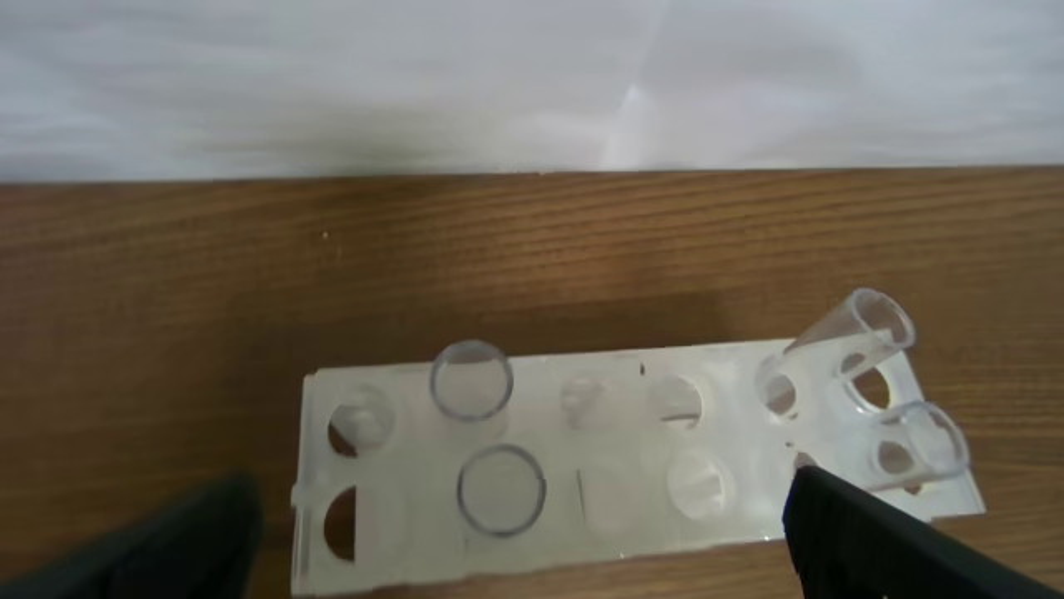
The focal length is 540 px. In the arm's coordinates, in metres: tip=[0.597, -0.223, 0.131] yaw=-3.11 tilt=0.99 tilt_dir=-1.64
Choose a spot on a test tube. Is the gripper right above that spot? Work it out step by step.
Test tube: at (866, 331)
Where the gripper would land: (503, 529)
Error right in the image ≈ 0.085 m
Error up in the image ≈ 0.045 m
Image right, in the arm's axes = (cos(yaw), sin(yaw)) = (cos(-3.11), sin(-3.11)) = (-1.000, -0.032)
Image up, in the arm's axes = (-sin(yaw), cos(yaw)) = (0.032, -1.000)
Move = error right · image right + error up · image up = 0.085 · (-1.000, -0.032) + 0.045 · (0.032, -1.000) = (-0.084, -0.048) m
Target = tip + move = (0.597, -0.223) + (-0.084, -0.048) = (0.513, -0.271) m
Length of the move = √((-0.084)² + (-0.048)²) = 0.097 m
Lined up (within 0.02 m)? 0.097 ≥ 0.02, so no
